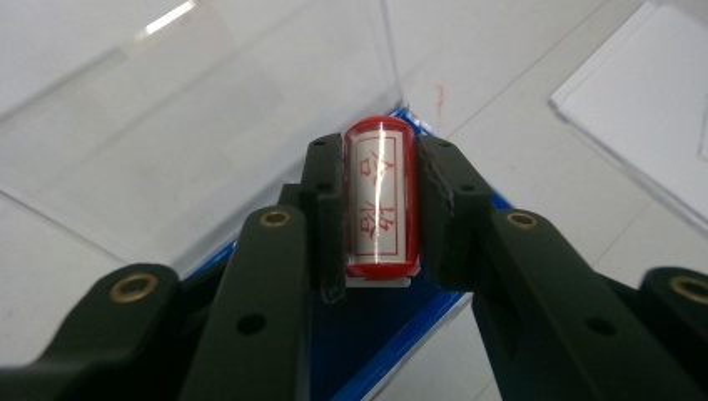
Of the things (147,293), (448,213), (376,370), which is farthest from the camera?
(376,370)

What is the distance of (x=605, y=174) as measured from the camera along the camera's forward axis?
0.605 feet

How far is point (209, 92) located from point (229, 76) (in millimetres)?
15

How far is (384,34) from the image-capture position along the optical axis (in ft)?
0.698

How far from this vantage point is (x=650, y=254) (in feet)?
0.562

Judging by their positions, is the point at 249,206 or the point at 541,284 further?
the point at 249,206

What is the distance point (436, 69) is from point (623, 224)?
0.409 ft

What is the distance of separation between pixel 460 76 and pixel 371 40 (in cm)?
5.5

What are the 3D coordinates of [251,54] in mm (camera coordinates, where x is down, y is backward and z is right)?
(-84, -208, -59)

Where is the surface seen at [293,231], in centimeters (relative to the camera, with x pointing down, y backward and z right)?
(0.6, -7.5, -1.3)

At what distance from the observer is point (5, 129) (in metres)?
0.191

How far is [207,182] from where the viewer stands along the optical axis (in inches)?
7.18

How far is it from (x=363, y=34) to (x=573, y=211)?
150 millimetres

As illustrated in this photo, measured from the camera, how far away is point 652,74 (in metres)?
0.201

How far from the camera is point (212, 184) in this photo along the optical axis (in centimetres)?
18.2

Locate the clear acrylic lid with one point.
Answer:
(167, 126)

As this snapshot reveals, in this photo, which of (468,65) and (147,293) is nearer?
(147,293)

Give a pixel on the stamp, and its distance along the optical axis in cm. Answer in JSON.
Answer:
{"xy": [379, 201], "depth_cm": 10.4}

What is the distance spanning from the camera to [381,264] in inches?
3.98
